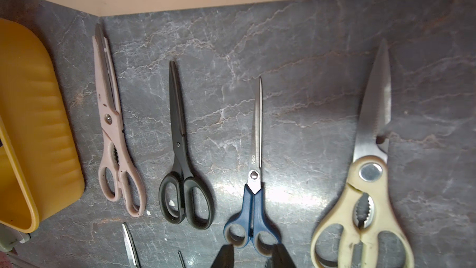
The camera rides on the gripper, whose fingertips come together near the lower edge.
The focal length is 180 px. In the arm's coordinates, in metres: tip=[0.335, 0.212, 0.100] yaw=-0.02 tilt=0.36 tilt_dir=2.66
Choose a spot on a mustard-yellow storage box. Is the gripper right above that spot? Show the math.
Mustard-yellow storage box: pixel (41, 174)
Spot straight below the gripper: (279, 181)
Gap right in the picture ~ -0.275 m
Gap up in the picture ~ -0.008 m (measured in the arm's xy plane; from this camera angle, the point appears above the landing spot)
Picture right, in the arm's axes = (cos(yaw), sin(yaw)) = (cos(-0.02), sin(-0.02)) = (1.000, -0.020)
Picture up, in the arm's axes = (-sin(yaw), cos(yaw)) = (0.020, 1.000)
Move = gap right * picture right + gap up * picture up = -0.275 * (1.000, -0.020) + (-0.008) * (0.020, 1.000) = (-0.275, -0.002) m
Goal = tip + move = (0.335, 0.212) + (-0.275, -0.002) = (0.060, 0.210) m
Distance to move = sqrt((-0.275)**2 + (-0.002)**2) = 0.275 m
Lined up (within 0.02 m)? 0.275 >= 0.02, so no
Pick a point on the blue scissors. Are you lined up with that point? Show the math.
Blue scissors: pixel (250, 220)
Spot straight below the gripper: (279, 181)
Gap right in the picture ~ -0.029 m
Gap up in the picture ~ -0.047 m
Picture right, in the arm's axes = (cos(yaw), sin(yaw)) = (cos(-0.02), sin(-0.02)) = (1.000, -0.020)
Picture up, in the arm's axes = (-sin(yaw), cos(yaw)) = (0.020, 1.000)
Move = gap right * picture right + gap up * picture up = -0.029 * (1.000, -0.020) + (-0.047) * (0.020, 1.000) = (-0.030, -0.046) m
Goal = tip + move = (0.335, 0.212) + (-0.030, -0.046) = (0.305, 0.166) m
Distance to move = sqrt((-0.030)**2 + (-0.046)**2) = 0.055 m
Lined up (within 0.02 m)? 0.055 >= 0.02, so no
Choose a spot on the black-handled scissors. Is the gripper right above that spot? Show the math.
Black-handled scissors: pixel (182, 177)
Spot straight below the gripper: (279, 181)
Gap right in the picture ~ -0.112 m
Gap up in the picture ~ -0.009 m (measured in the arm's xy plane; from this camera angle, the point appears above the landing spot)
Picture right, in the arm's axes = (cos(yaw), sin(yaw)) = (cos(-0.02), sin(-0.02)) = (1.000, -0.020)
Picture up, in the arm's axes = (-sin(yaw), cos(yaw)) = (0.020, 1.000)
Move = gap right * picture right + gap up * picture up = -0.112 * (1.000, -0.020) + (-0.009) * (0.020, 1.000) = (-0.112, -0.007) m
Goal = tip + move = (0.335, 0.212) + (-0.112, -0.007) = (0.223, 0.205) m
Distance to move = sqrt((-0.112)**2 + (-0.007)**2) = 0.112 m
Lined up (within 0.02 m)? 0.112 >= 0.02, so no
